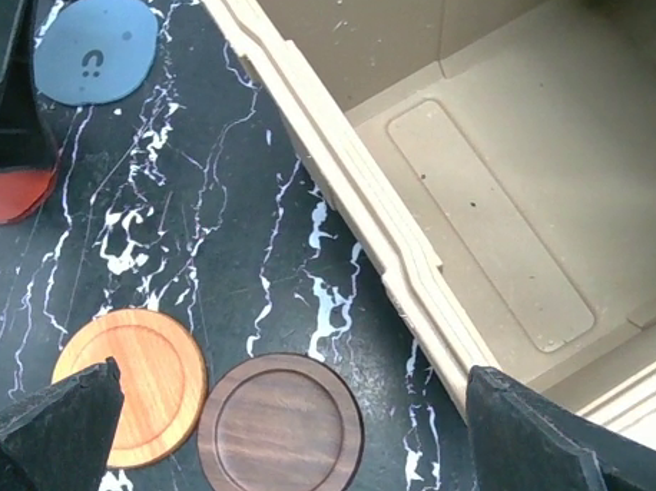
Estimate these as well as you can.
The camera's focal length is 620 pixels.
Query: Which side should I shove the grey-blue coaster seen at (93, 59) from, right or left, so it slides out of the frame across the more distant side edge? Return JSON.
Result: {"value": "left"}
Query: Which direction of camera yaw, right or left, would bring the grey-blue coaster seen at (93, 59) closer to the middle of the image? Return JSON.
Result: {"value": "left"}
